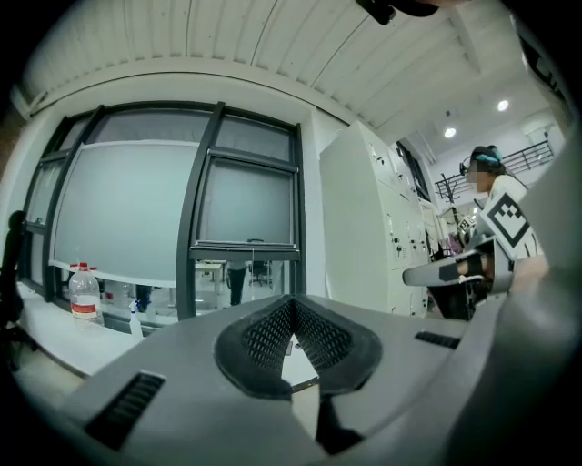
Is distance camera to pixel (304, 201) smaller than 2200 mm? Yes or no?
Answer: Yes.
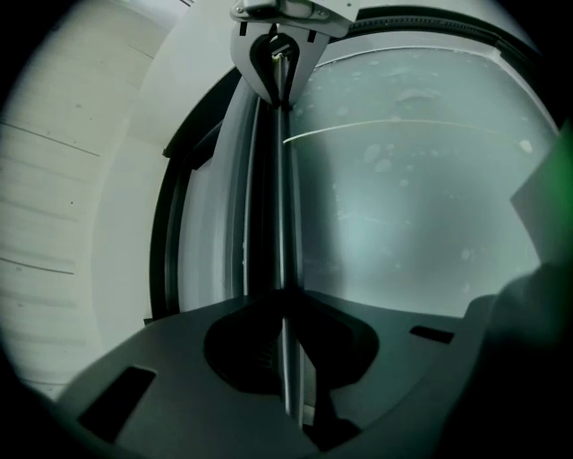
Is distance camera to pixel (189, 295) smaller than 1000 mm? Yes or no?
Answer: Yes.
